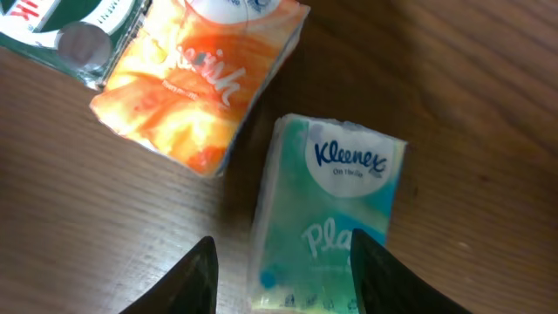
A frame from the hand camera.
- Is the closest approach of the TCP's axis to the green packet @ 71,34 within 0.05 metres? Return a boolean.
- False
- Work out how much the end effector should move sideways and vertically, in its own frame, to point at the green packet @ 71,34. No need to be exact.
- Left: 7 centimetres / up: 7 centimetres
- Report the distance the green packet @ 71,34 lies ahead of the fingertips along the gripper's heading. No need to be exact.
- 3 centimetres
